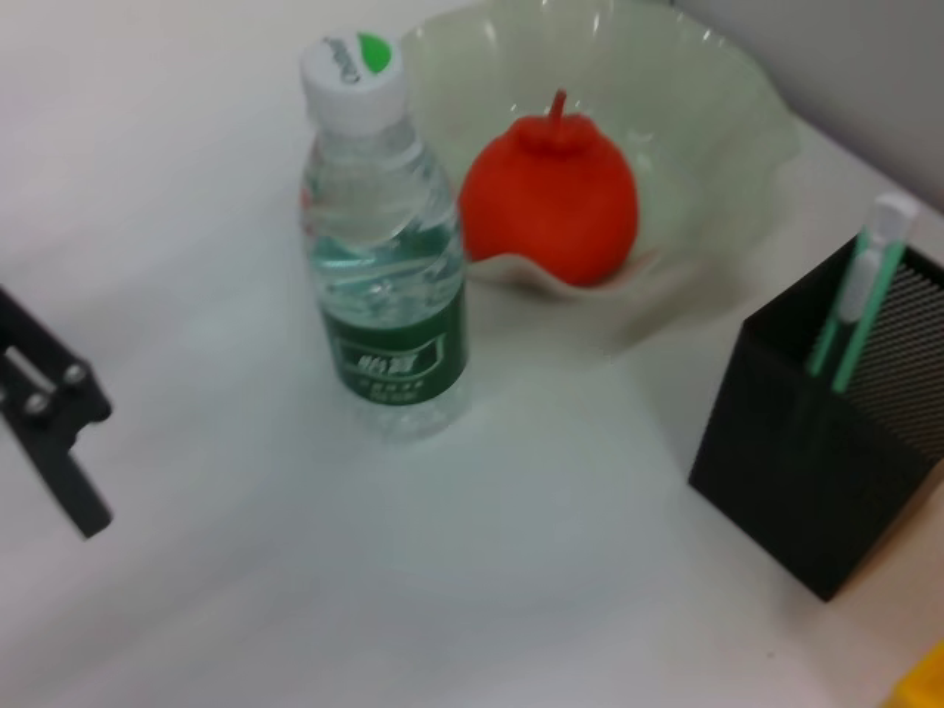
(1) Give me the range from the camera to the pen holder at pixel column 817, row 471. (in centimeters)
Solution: Its depth is about 30.7 centimeters.
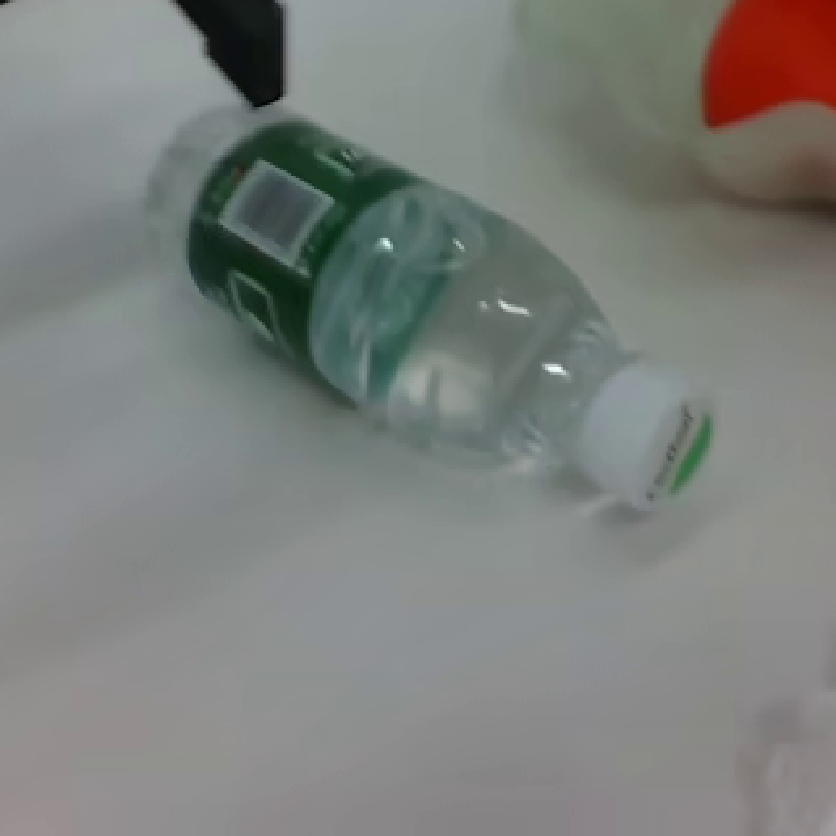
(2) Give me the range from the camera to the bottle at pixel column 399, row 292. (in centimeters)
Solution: Its depth is about 38.9 centimeters.
